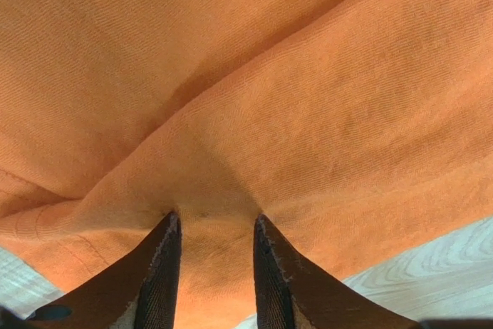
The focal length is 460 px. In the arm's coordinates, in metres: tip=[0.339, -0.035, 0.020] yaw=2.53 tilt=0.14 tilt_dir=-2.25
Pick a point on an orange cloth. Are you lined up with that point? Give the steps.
Orange cloth: pixel (353, 69)
Going straight down, the gripper lands at: (216, 219)
Offset right in the picture ~ 0.034 m
Offset up in the picture ~ 0.054 m
Picture right, in the arm's axes = (cos(yaw), sin(yaw)) = (cos(2.53), sin(2.53)) = (-0.819, 0.574)
Picture up, in the arm's axes = (-sin(yaw), cos(yaw)) = (-0.574, -0.819)
Move = offset right * picture right + offset up * picture up = 0.034 * (-0.819, 0.574) + 0.054 * (-0.574, -0.819) = (-0.059, -0.025) m
Goal = tip + move = (0.339, -0.035) + (-0.059, -0.025) = (0.280, -0.060) m
Distance to move = sqrt((-0.059)**2 + (-0.025)**2) = 0.064 m
Lined up (within 0.02 m)? 0.064 >= 0.02, so no
